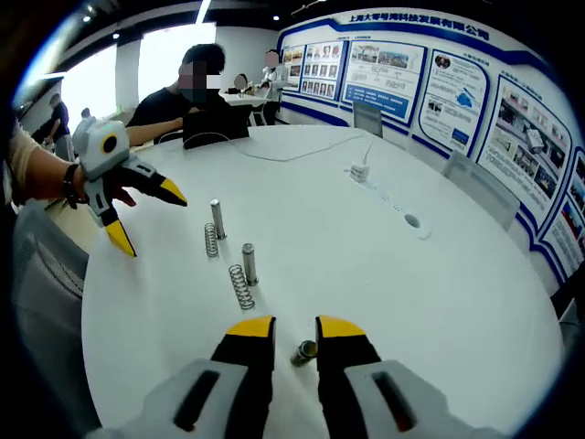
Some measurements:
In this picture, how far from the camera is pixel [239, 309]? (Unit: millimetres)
I'd say 183 millimetres.
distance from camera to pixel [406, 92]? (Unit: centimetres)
Roughly 147.8 centimetres from the viewpoint.
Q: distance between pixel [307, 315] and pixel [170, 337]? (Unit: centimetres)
That's roughly 14.9 centimetres.
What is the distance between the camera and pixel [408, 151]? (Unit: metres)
About 1.781 metres.
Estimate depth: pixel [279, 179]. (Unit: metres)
0.391 metres or so.
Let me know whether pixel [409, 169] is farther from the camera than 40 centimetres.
yes
